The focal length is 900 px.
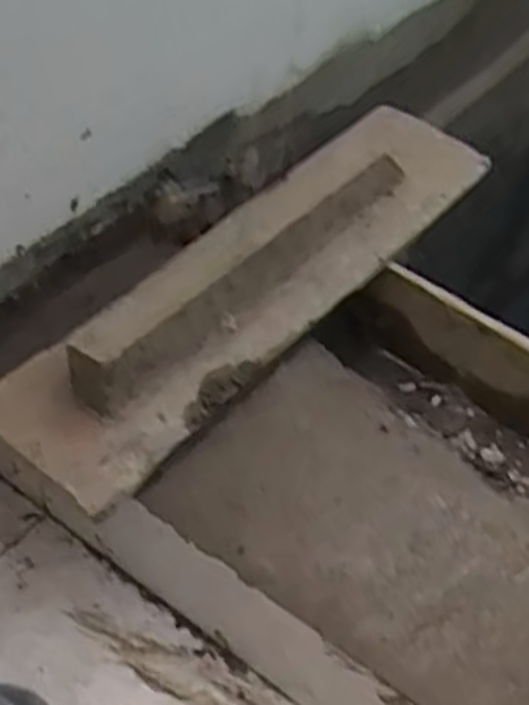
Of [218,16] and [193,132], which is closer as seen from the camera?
[218,16]

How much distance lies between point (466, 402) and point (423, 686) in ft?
0.903

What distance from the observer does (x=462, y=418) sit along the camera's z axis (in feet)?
2.198

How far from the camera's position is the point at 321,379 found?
1.928ft

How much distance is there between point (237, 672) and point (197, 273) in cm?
24.9

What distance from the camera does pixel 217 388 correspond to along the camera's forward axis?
0.541m

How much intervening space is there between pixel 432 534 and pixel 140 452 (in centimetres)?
17.3

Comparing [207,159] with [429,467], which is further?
[207,159]

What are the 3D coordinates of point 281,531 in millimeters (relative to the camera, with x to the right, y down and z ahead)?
(10, 101, 499)

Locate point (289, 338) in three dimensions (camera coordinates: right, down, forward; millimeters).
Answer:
(16, -9, 586)

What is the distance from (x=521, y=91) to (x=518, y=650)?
34.17 inches

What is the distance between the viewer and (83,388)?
0.509 m

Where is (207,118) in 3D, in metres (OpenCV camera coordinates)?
(-0.040, -0.162, 0.640)

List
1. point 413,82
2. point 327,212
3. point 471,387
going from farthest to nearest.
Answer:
point 413,82
point 471,387
point 327,212

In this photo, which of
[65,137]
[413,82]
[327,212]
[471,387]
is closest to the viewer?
[65,137]

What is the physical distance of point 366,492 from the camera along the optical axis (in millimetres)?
528

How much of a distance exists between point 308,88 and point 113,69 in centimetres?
27.9

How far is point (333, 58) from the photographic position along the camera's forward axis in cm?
75.3

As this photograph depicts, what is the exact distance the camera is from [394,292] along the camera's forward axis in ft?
2.181

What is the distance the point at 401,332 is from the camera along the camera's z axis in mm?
716

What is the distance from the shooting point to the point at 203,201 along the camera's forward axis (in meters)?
0.701

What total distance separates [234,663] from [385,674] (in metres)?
0.130

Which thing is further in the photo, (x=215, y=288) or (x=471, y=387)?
(x=471, y=387)
